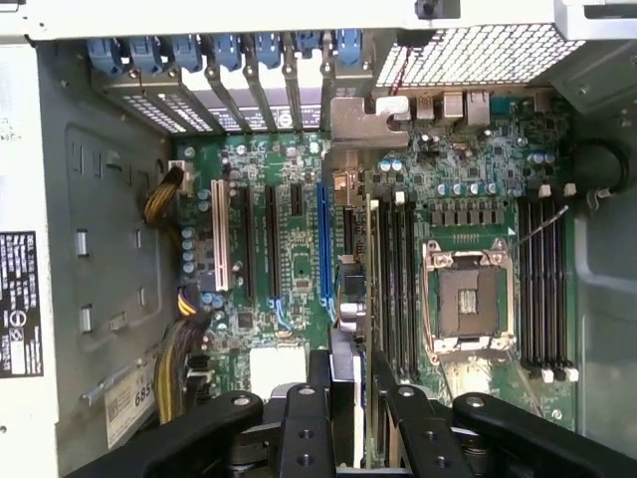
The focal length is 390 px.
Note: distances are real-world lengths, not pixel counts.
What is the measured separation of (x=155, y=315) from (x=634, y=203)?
13.44 inches

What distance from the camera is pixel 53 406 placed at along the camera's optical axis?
172 mm

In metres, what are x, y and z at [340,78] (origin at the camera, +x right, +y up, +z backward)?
(0.012, 0.087, -0.206)

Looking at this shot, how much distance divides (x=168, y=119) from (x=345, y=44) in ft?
0.461

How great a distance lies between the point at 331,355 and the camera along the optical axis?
0.453ft

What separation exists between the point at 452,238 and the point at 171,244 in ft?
0.736

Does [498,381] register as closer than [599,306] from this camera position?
No

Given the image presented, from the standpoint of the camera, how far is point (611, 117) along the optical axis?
0.270m

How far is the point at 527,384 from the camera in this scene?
32.1 centimetres

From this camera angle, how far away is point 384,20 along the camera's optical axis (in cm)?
16.4

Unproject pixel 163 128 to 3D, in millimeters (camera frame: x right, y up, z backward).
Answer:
(-115, 85, -290)

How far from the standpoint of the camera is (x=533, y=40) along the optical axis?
0.213 metres

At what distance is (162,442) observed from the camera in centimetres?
8.2

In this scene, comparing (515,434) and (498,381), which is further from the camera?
(498,381)

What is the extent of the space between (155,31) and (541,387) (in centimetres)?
36.5

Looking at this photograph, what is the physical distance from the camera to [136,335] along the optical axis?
250 mm

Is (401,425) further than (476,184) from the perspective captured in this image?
No

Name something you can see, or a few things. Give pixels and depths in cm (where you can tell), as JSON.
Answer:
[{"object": "board", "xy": [298, 278], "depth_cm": 31.8}, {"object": "bracket", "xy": [362, 122]}, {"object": "open socket", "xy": [468, 299], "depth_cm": 31.9}, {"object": "gpu", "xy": [354, 299]}]
